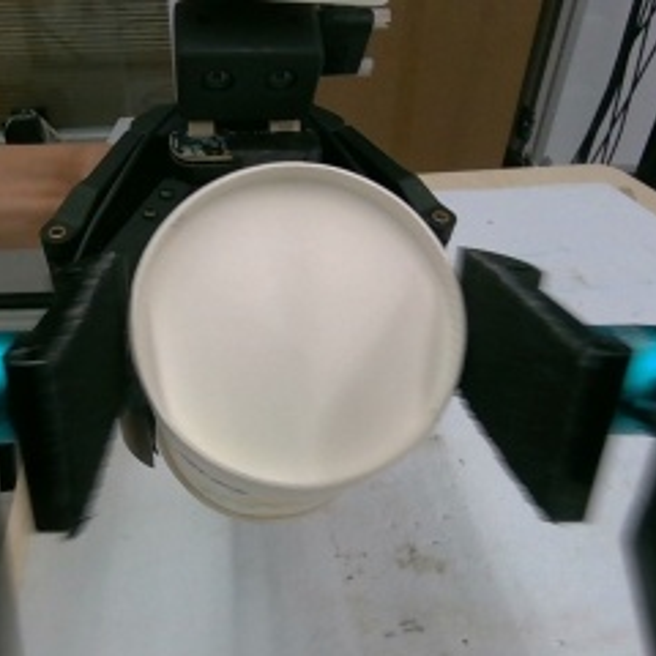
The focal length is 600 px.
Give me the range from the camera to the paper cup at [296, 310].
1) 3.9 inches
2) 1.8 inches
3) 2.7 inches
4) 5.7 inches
1

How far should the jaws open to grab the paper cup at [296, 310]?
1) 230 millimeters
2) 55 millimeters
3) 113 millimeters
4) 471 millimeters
2

